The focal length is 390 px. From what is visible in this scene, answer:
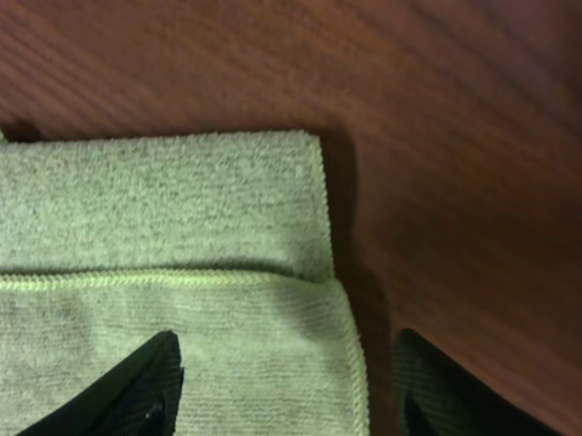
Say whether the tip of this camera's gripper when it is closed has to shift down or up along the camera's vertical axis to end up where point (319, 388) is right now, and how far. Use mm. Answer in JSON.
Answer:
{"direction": "down", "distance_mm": 30}

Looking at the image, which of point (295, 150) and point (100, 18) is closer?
point (295, 150)

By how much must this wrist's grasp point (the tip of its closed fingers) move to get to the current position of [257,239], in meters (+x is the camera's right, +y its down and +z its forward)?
(-0.010, -0.027, 0.048)

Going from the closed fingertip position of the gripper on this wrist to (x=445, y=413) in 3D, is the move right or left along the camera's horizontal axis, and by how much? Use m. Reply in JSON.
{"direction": "right", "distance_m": 0.029}

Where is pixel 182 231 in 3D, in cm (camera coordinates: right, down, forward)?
(-4.0, 0.5, 14.4)

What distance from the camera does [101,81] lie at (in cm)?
15.6

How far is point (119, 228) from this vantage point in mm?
144

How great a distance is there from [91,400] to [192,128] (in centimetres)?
11.2

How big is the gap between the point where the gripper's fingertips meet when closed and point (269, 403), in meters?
0.068

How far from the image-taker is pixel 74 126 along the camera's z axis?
0.157 meters

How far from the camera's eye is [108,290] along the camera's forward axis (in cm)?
15.0

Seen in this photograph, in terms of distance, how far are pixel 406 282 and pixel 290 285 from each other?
0.043m

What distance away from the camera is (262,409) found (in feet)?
0.496

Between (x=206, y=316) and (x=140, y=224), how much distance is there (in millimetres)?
43

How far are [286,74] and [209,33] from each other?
35 millimetres

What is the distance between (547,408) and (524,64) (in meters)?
0.124

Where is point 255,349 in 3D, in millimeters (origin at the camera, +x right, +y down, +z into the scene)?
(-14, 50, 151)

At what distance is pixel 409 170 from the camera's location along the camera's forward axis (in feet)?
0.480

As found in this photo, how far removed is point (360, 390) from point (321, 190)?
3.00 inches

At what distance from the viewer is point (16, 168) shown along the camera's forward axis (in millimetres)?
141

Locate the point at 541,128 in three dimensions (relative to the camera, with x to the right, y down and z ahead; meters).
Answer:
(0.090, -0.032, 0.142)

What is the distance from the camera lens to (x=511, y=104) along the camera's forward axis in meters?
0.143

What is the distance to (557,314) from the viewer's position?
0.468 ft
